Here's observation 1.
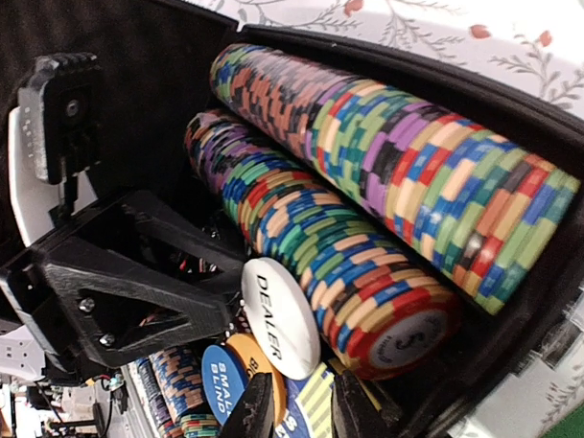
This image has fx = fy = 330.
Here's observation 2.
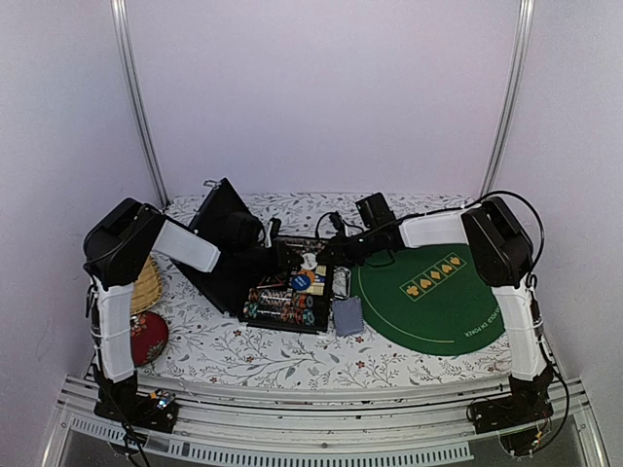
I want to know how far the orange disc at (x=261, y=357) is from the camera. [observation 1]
13.2 centimetres.
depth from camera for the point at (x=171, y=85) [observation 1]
20.2 centimetres.
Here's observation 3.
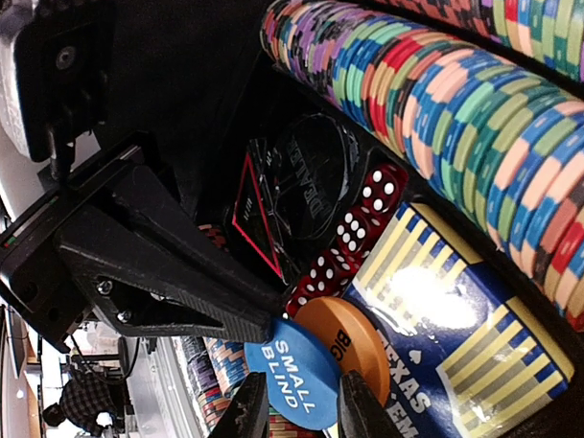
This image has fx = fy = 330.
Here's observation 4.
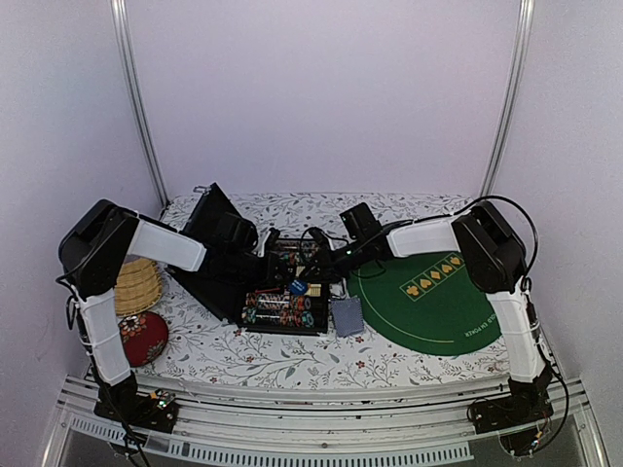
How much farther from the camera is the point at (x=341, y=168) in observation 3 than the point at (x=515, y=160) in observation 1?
7.0 centimetres.
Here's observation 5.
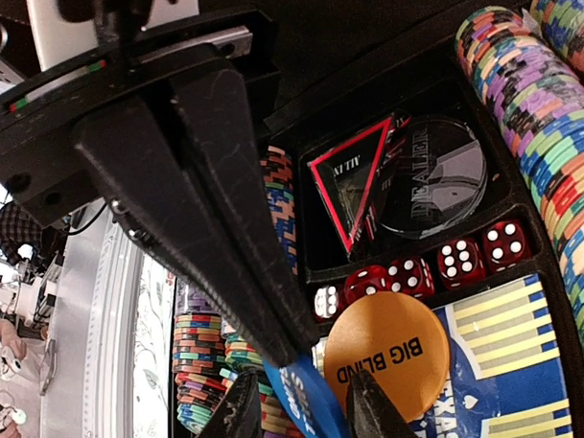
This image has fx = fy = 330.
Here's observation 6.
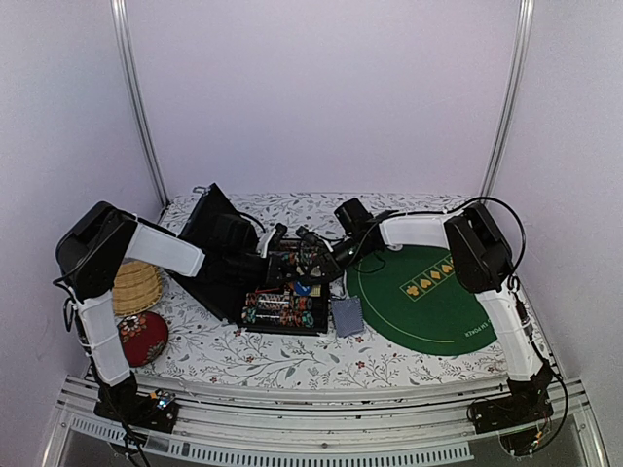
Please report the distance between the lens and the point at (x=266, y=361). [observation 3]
11.5 centimetres.
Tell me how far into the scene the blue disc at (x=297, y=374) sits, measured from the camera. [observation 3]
10.5 centimetres.
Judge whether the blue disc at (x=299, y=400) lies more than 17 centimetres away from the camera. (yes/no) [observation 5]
No.
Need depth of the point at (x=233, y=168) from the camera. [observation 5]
7.5 centimetres.
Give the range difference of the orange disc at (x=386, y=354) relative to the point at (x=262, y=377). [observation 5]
-2.7 centimetres.
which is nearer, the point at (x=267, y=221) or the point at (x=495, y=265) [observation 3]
The point at (x=495, y=265).
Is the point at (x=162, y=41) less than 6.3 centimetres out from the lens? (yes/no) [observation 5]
No.
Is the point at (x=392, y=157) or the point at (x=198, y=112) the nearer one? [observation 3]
The point at (x=392, y=157).
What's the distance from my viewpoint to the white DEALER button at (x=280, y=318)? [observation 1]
11.0 centimetres.
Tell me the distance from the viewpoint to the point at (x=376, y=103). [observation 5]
15.3 centimetres.
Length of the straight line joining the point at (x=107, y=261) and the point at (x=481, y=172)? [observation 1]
13.0 centimetres.
